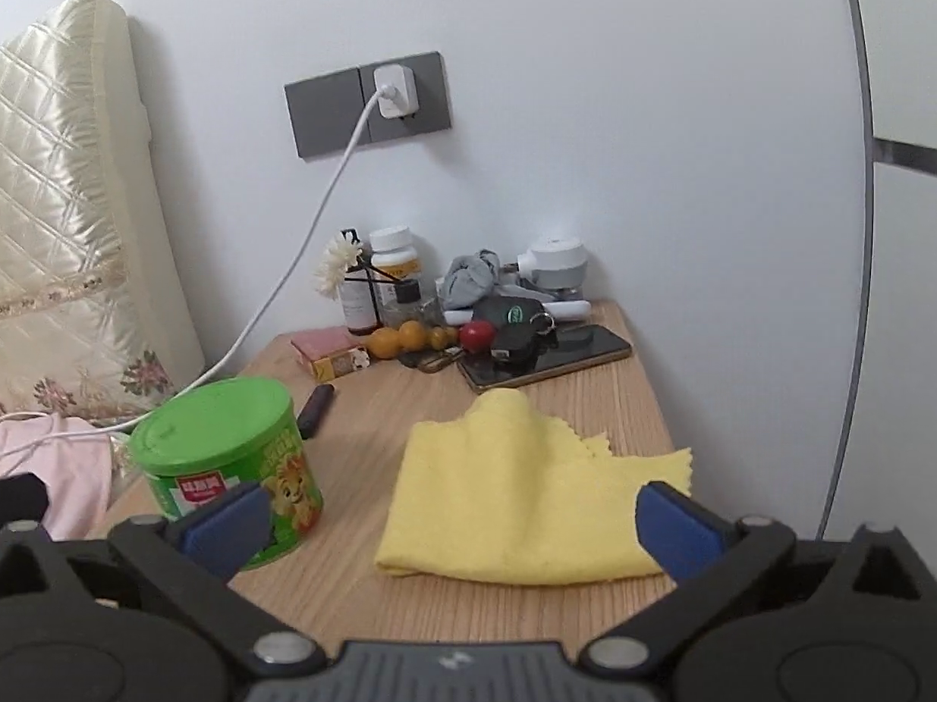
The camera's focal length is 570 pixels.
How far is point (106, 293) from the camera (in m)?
0.51
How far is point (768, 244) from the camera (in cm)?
50.8
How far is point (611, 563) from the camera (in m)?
0.23
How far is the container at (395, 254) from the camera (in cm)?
54.5
